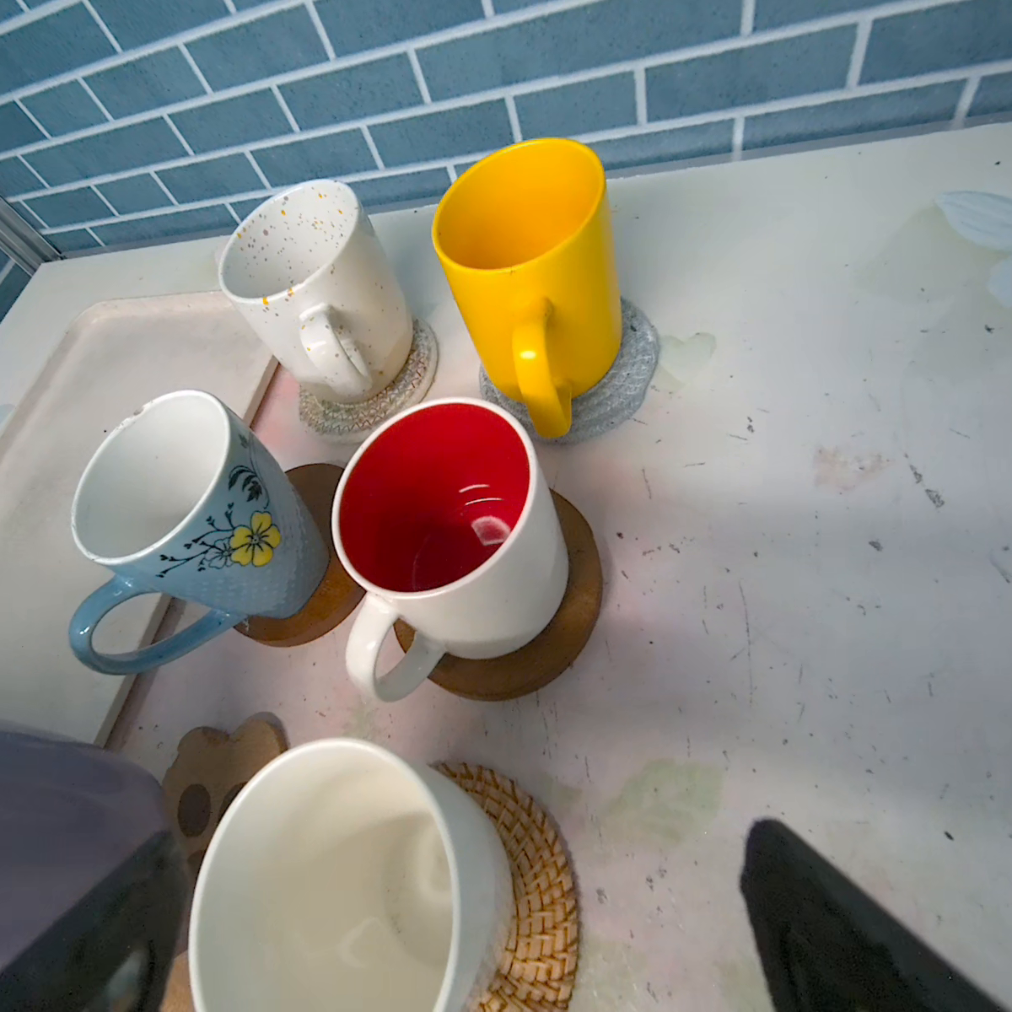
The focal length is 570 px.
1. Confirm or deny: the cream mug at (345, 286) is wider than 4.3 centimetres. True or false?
True.
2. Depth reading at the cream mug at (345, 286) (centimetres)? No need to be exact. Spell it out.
Thirty-one centimetres.
